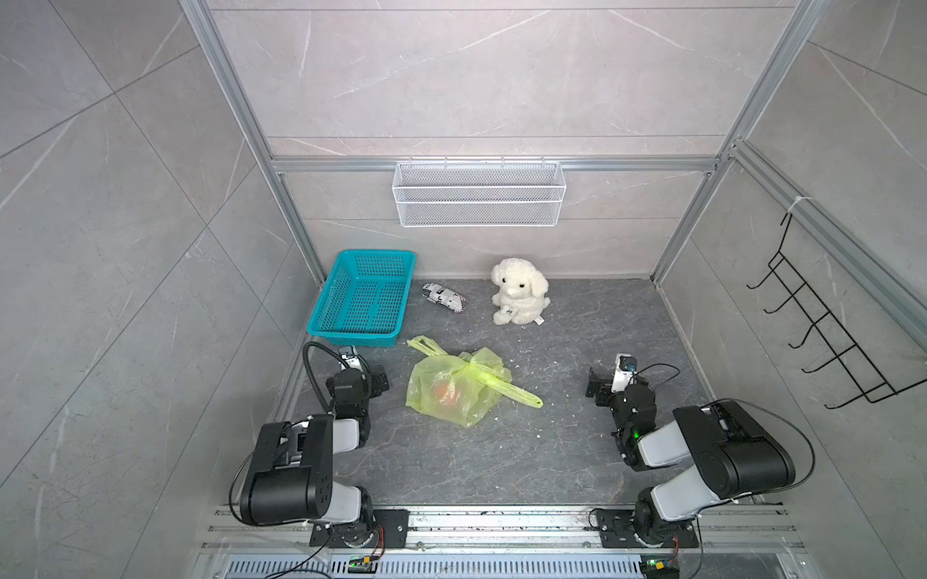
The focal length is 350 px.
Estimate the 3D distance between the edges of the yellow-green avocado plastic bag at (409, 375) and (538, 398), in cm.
32.4
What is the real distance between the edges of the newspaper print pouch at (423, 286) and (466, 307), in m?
0.163
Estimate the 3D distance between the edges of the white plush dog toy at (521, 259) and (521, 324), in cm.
22.0
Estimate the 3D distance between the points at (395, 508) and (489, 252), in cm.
78.7
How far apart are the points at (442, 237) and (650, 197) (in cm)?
63.2
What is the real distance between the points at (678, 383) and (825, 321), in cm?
36.7
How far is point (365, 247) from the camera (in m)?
1.190
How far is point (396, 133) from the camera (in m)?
0.886
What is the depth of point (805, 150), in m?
0.725
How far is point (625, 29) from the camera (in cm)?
72.9
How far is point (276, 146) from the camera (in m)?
0.915
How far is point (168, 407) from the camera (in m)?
0.663
